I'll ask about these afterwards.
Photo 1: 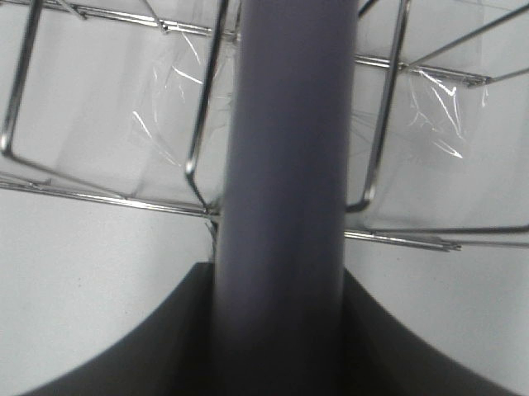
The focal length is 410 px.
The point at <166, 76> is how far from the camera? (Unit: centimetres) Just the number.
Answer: 19.2
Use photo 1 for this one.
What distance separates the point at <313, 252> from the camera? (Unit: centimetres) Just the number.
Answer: 8.9
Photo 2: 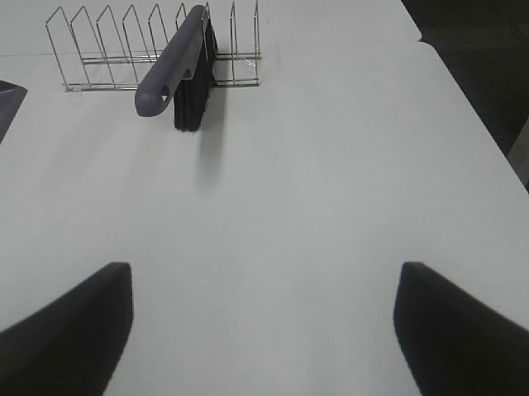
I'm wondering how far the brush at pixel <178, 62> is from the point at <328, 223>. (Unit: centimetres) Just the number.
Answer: 23.6
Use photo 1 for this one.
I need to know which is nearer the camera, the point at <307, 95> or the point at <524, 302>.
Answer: point at <307, 95>
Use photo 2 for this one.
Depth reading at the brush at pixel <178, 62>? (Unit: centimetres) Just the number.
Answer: 44.0
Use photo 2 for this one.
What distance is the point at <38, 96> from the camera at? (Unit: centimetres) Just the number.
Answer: 63.4
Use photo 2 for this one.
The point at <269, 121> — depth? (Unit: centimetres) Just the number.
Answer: 57.7
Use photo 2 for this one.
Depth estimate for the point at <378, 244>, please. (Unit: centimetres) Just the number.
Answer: 42.9
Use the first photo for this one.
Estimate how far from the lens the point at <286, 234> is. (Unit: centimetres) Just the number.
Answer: 8.8
